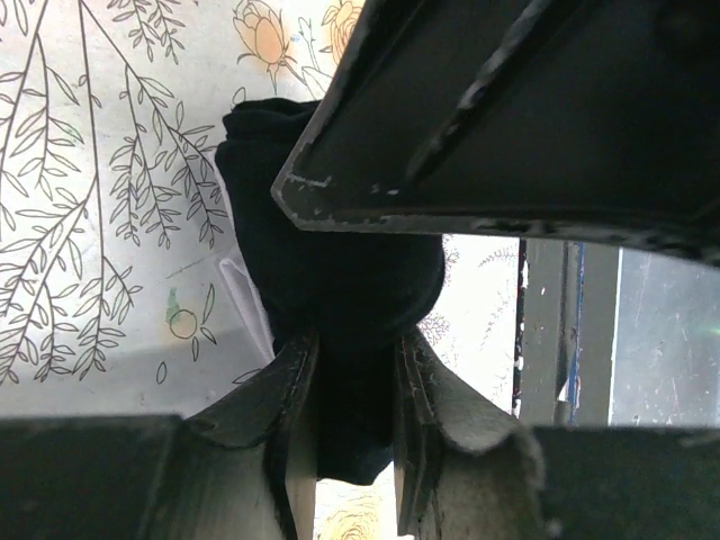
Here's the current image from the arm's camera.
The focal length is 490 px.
The spot at pixel column 492, row 171 or the spot at pixel column 367, row 240, farther from camera?
Answer:
the spot at pixel column 367, row 240
What distance is there between the spot at pixel column 367, row 240 and the spot at pixel column 492, row 171?
Answer:
approx. 4.9 cm
Looking at this photo, what's the depth of the spot at pixel column 638, row 180?
Answer:
approx. 6.9 cm
depth from camera for the spot at pixel column 641, row 349
Answer:
approx. 38.0 cm
Given 10 cm, is the spot at pixel column 223, row 160 nearer the camera than that? Yes or no?
Answer:
no
